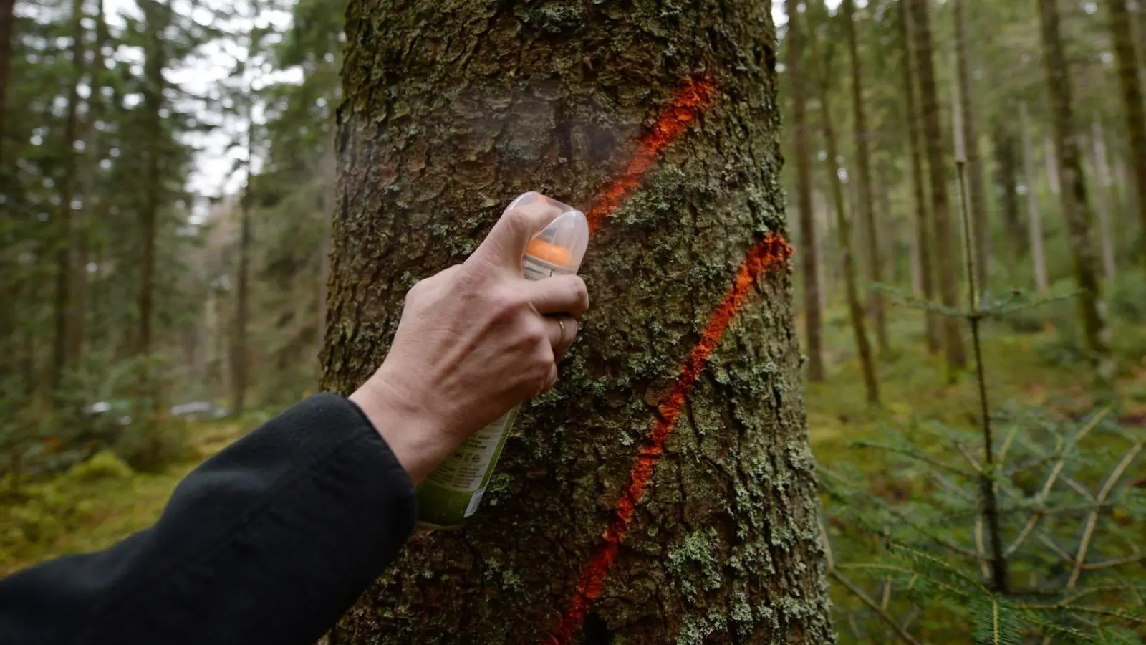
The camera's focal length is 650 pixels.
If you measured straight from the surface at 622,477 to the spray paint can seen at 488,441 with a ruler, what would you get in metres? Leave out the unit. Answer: 0.099
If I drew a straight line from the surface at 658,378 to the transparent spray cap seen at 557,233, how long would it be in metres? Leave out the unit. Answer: 0.118
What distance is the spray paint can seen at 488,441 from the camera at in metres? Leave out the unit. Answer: 0.355
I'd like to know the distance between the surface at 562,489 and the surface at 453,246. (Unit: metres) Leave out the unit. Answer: 0.174
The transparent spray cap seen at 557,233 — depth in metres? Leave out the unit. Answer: 0.372
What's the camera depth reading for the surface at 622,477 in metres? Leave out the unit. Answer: 0.407
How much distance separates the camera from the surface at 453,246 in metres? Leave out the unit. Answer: 0.433
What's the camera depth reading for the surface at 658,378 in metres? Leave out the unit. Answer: 0.419
